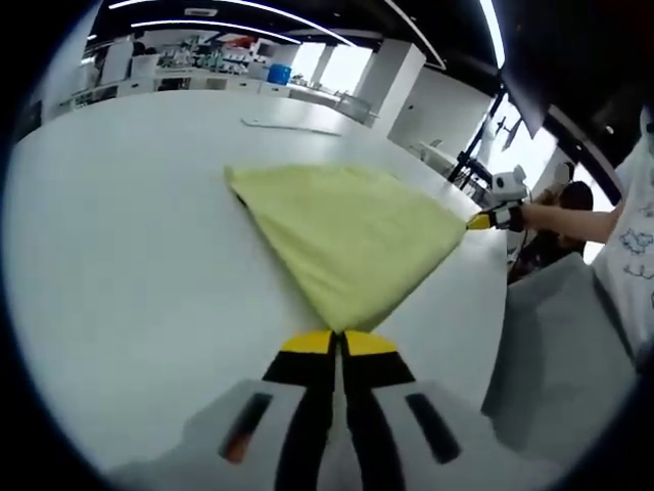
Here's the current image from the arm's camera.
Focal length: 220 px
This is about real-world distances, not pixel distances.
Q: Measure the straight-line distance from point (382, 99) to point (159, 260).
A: 4672 mm
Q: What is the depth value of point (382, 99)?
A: 3654 mm
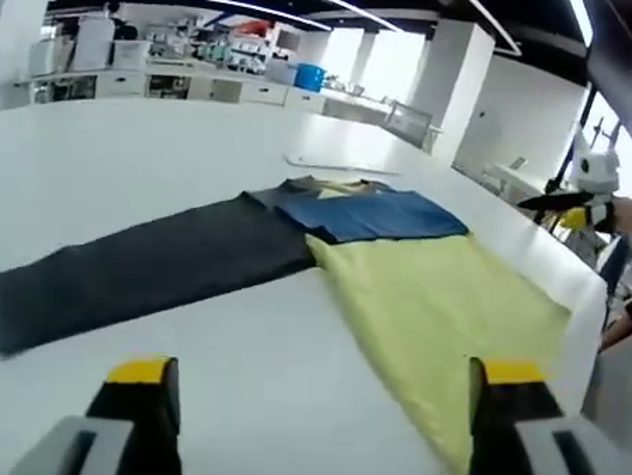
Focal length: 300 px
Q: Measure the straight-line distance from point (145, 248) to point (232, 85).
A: 2510 mm
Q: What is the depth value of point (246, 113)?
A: 866 mm
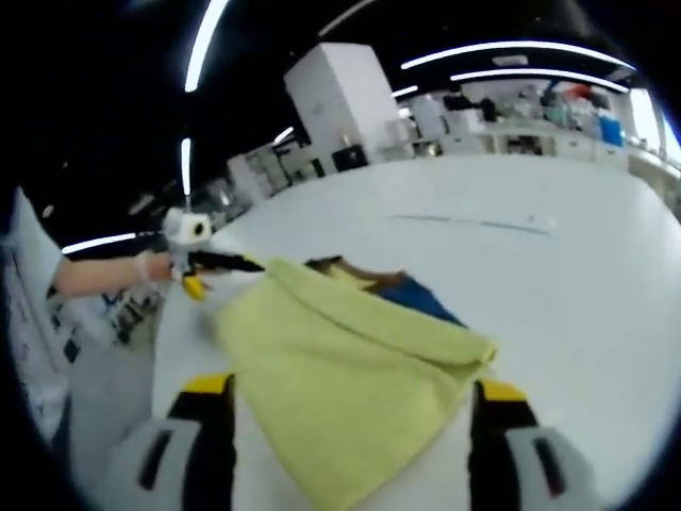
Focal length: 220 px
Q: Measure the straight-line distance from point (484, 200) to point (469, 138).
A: 1961 mm
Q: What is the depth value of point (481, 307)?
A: 185 mm
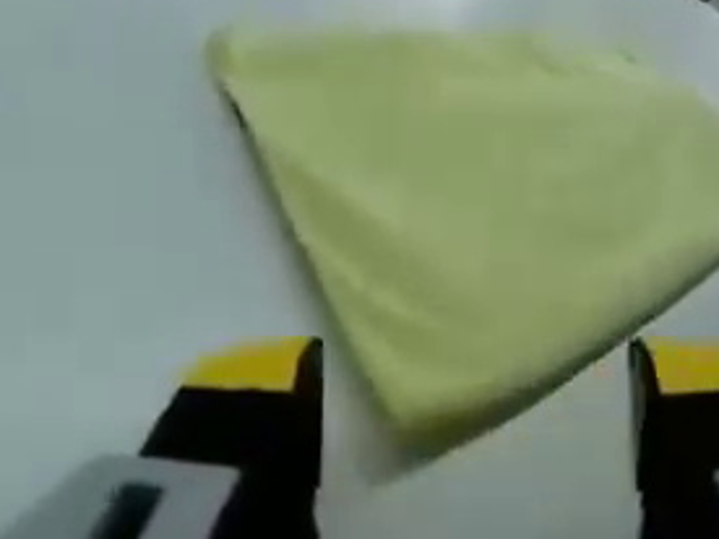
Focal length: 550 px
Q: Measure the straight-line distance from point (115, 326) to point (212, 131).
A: 102 mm
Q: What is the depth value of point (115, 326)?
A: 164 mm
